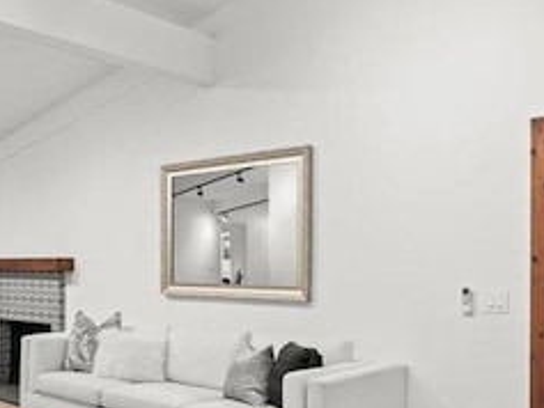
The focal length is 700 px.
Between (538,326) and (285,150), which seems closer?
(538,326)

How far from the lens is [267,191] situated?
506 cm

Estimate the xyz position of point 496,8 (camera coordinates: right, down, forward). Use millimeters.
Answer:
(1150, -1040, 4282)

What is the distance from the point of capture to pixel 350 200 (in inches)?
185

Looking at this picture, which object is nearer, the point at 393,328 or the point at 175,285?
the point at 393,328

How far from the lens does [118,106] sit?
6.04 metres

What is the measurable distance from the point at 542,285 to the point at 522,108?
0.94 meters

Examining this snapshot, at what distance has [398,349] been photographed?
443 centimetres

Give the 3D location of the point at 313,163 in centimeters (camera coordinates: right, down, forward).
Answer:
(24, -25, 487)

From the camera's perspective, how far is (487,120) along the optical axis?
14.0 ft

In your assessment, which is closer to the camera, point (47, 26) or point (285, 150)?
point (47, 26)

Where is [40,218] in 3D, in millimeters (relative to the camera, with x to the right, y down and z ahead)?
(-2307, 140, 6683)

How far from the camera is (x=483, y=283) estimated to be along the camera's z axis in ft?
13.8

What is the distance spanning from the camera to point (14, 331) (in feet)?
23.1

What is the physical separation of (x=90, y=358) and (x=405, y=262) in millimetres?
2408

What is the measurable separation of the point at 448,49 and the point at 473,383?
190 centimetres

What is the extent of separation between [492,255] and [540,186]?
0.43m

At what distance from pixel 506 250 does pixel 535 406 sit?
32.5 inches

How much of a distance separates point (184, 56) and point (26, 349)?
8.27ft

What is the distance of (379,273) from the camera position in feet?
14.9

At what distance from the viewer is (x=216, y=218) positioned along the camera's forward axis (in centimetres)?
527
